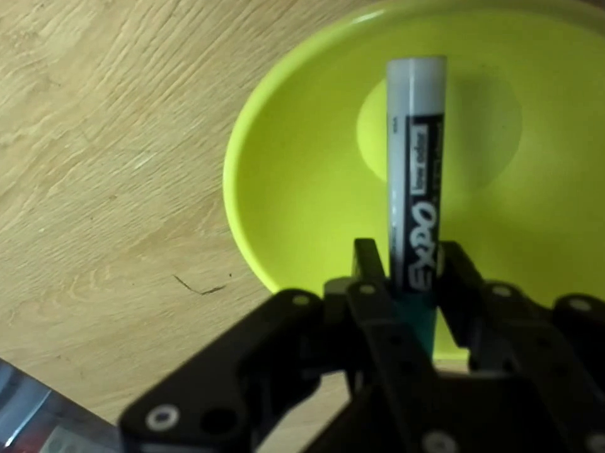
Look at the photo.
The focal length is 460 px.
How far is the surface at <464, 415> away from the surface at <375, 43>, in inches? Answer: 5.7 inches
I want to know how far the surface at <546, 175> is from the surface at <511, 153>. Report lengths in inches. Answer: 0.8 inches
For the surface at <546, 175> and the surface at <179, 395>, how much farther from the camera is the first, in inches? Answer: 4.4 inches
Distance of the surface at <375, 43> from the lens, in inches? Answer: 7.0 inches
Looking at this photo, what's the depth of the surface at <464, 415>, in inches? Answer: 3.1 inches
